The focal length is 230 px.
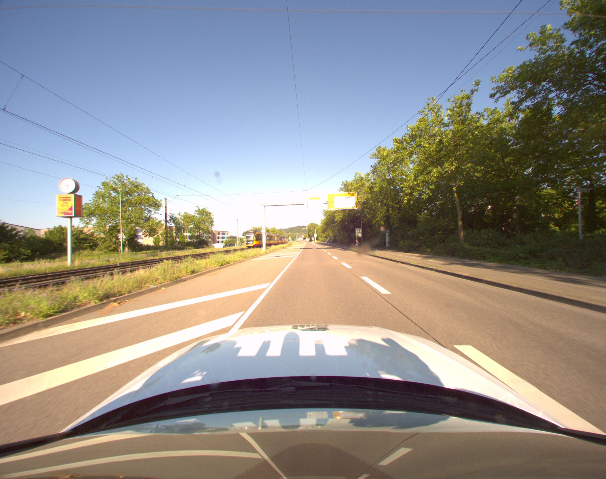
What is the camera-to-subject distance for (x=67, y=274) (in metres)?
11.8

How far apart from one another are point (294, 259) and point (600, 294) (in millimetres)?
14815

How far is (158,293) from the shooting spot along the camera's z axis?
6675 mm

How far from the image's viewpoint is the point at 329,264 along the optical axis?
13818 millimetres

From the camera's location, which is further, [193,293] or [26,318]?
[193,293]

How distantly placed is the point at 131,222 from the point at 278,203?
27690 mm

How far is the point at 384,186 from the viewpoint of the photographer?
81.1 feet

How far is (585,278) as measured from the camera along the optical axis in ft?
23.2

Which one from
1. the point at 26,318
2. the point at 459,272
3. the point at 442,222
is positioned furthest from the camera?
the point at 442,222

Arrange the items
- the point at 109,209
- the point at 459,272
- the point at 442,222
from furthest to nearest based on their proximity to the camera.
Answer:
1. the point at 109,209
2. the point at 442,222
3. the point at 459,272

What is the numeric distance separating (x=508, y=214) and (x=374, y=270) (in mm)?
25226

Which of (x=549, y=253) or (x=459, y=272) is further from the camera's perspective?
(x=549, y=253)

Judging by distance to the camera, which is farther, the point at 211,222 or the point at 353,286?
the point at 211,222

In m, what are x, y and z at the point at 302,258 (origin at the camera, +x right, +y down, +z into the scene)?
(-0.40, 1.67, 19.26)

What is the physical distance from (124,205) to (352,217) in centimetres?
4061

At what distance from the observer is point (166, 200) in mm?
49777

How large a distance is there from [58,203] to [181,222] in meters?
42.8

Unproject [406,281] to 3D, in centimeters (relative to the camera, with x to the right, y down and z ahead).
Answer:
(353, 152, 805)

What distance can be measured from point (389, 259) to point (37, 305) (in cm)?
1671

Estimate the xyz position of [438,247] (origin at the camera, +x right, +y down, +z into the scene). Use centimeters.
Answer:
(1015, 72, 1755)

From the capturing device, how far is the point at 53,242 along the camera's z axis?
3542 cm

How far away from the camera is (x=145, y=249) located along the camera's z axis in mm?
46531

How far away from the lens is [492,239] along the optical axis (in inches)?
564
